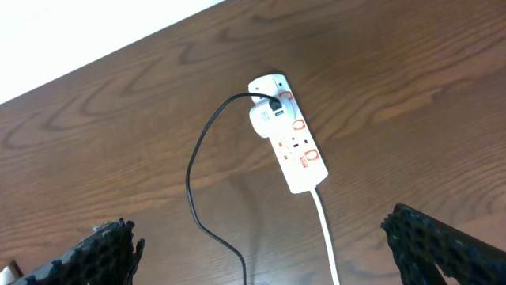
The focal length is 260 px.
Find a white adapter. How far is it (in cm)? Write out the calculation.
Location: (278, 121)
Edge pixels: (288, 185), (326, 168)
Span in the image = √((326 − 288)² + (185 − 168)²) = 42 px
True span ≈ 6.5 cm
Distance from the camera = focal length × true span ÷ span in the image = 260 × 6.5 ÷ 42 = 40.2 cm
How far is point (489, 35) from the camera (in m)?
0.415
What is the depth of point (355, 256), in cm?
38.6
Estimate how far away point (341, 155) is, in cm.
42.1
